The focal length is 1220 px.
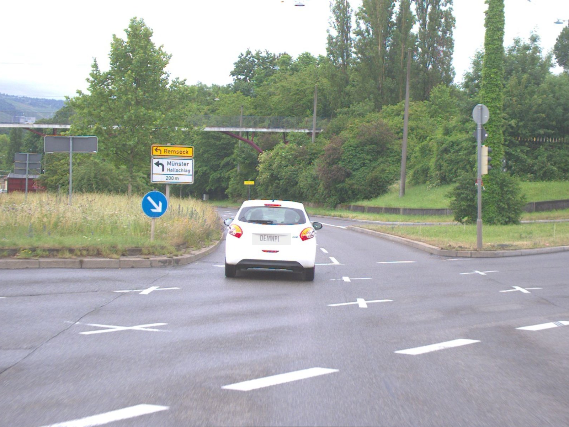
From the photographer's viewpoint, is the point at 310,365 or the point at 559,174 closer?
the point at 310,365

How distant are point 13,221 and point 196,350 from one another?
60.0 feet

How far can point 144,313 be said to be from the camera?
15722 mm

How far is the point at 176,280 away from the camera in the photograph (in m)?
21.2

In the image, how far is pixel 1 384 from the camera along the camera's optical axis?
9.79 metres

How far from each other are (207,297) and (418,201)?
6170 centimetres

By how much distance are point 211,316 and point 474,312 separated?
4122 mm

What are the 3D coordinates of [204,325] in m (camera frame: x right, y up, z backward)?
(-0.96, -1.32, -14.55)

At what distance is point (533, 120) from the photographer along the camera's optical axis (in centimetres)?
7890

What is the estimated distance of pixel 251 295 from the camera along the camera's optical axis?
19.0 m

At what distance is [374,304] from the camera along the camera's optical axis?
59.9ft

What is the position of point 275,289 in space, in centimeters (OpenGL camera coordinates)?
(-15, -130, -2091)

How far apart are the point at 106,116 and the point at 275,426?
6000 centimetres

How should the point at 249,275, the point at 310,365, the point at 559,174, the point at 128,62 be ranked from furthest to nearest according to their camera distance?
the point at 559,174 → the point at 128,62 → the point at 249,275 → the point at 310,365

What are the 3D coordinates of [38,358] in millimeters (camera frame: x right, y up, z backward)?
(-2254, -1323, -11187)

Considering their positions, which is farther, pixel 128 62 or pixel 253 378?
pixel 128 62

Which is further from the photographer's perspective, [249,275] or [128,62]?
[128,62]

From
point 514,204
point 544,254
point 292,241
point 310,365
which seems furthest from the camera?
point 514,204

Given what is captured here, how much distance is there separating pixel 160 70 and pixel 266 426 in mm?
58391

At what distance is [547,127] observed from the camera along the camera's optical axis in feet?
259

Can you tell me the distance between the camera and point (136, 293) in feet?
61.0

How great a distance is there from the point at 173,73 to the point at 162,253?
42209mm

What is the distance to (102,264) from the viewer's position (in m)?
23.0
